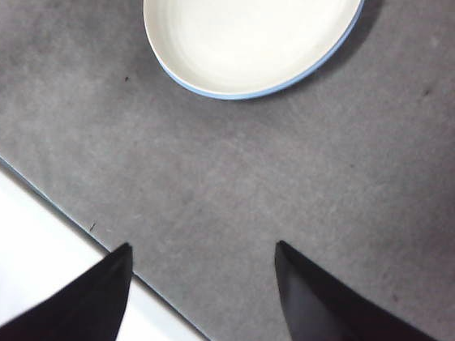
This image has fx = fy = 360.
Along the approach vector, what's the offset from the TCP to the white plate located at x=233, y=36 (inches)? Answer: 10.6 in
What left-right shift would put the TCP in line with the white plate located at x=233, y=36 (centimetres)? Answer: 3.0 cm right
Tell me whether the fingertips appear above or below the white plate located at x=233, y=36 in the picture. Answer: below
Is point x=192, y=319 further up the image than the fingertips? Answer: no
